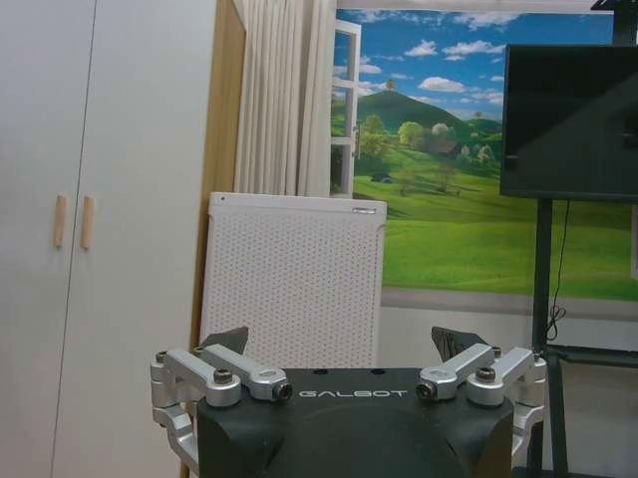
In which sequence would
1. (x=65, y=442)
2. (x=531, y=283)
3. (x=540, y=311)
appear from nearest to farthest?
(x=65, y=442) < (x=540, y=311) < (x=531, y=283)

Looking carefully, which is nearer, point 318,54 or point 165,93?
point 165,93

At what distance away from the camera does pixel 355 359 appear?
3.874 ft

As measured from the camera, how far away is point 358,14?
5.671 feet

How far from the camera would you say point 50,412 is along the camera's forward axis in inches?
47.32

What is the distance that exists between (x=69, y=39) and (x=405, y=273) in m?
1.462

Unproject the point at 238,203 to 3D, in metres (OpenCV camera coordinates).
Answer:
(-0.251, -0.125, 1.224)

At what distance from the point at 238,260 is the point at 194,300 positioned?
0.183m

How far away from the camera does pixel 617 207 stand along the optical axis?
1.601 meters

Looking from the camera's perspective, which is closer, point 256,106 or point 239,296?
point 239,296

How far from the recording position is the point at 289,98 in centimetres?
158.5

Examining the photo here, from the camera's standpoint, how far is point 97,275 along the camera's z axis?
1.215 meters

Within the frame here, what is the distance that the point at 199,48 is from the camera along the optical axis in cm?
123.6

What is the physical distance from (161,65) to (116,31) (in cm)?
19.2

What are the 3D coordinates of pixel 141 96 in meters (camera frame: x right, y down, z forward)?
(-0.564, -0.468, 1.236)

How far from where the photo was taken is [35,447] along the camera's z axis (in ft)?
3.934

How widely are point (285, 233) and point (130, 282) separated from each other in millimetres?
503

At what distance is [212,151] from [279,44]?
2.038 feet

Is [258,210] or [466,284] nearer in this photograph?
[258,210]

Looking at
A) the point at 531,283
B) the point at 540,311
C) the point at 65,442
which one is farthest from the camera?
the point at 531,283

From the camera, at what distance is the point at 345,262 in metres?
1.197

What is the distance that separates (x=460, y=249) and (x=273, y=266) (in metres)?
0.857

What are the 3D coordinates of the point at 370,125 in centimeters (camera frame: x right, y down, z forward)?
(22.0, -51.1, 170.1)
